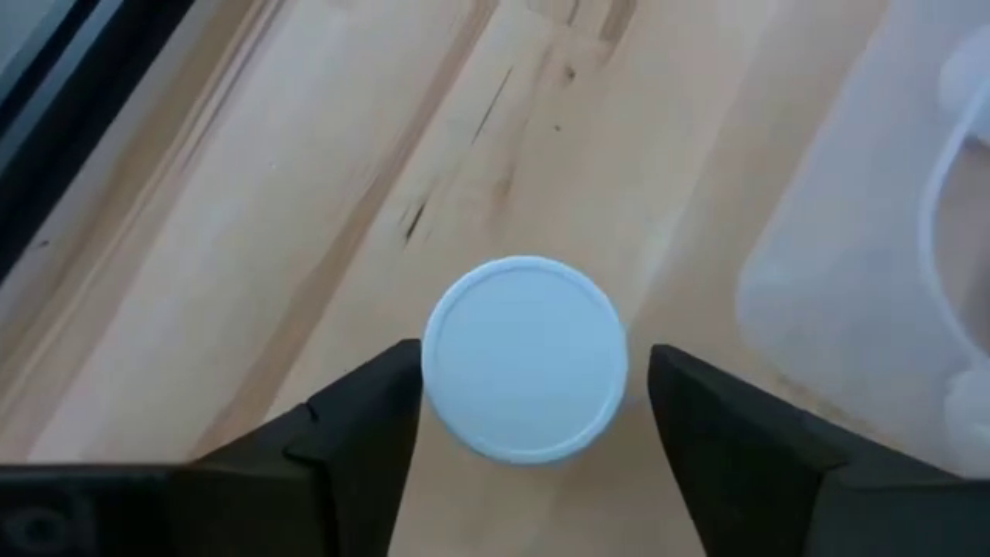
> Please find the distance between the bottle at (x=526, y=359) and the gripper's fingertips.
Something like 0.029 meters.
